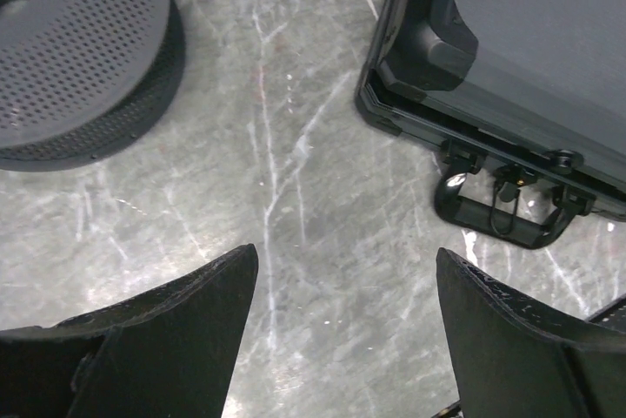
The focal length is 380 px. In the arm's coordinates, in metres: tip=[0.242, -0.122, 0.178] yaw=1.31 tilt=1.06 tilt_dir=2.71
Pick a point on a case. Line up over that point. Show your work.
Case: pixel (560, 93)
Spot straight below the gripper: (293, 261)
Gap right in the image ≈ 0.172 m
Gap up in the image ≈ 0.120 m
Image right, in the arm's axes = (cos(yaw), sin(yaw)) = (cos(1.31), sin(1.31)) = (0.258, 0.966)
Image up, in the arm's axes = (-sin(yaw), cos(yaw)) = (-0.966, 0.258)
Move = gap right × image right + gap up × image up = 0.172 × (0.258, 0.966) + 0.120 × (-0.966, 0.258) = (-0.072, 0.197) m
Target = tip + move = (0.242, -0.122) + (-0.072, 0.197) = (0.170, 0.075) m
Length of the move = √((-0.072)² + 0.197²) = 0.210 m
Lined up before the move (within 0.02 m)? 0.210 ≥ 0.02, so no
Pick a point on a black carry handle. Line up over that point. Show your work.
Black carry handle: pixel (460, 211)
Spot straight below the gripper: (293, 261)
Gap right in the image ≈ 0.142 m
Gap up in the image ≈ 0.045 m
Image right, in the arm's axes = (cos(yaw), sin(yaw)) = (cos(1.31), sin(1.31)) = (0.258, 0.966)
Image up, in the arm's axes = (-sin(yaw), cos(yaw)) = (-0.966, 0.258)
Move = gap right × image right + gap up × image up = 0.142 × (0.258, 0.966) + 0.045 × (-0.966, 0.258) = (-0.007, 0.149) m
Target = tip + move = (0.242, -0.122) + (-0.007, 0.149) = (0.235, 0.027) m
Length of the move = √((-0.007)² + 0.149²) = 0.149 m
Lined up before the move (within 0.02 m)? 0.149 ≥ 0.02, so no
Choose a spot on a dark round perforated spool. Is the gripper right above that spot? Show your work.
Dark round perforated spool: pixel (96, 138)
Spot straight below the gripper: (293, 261)
Gap right in the image ≈ -0.145 m
Gap up in the image ≈ 0.083 m
Image right, in the arm's axes = (cos(yaw), sin(yaw)) = (cos(1.31), sin(1.31)) = (0.258, 0.966)
Image up, in the arm's axes = (-sin(yaw), cos(yaw)) = (-0.966, 0.258)
Move = gap right × image right + gap up × image up = -0.145 × (0.258, 0.966) + 0.083 × (-0.966, 0.258) = (-0.118, -0.119) m
Target = tip + move = (0.242, -0.122) + (-0.118, -0.119) = (0.124, -0.241) m
Length of the move = √((-0.118)² + (-0.119)²) = 0.168 m
Lined up (within 0.02 m)? 0.168 ≥ 0.02, so no
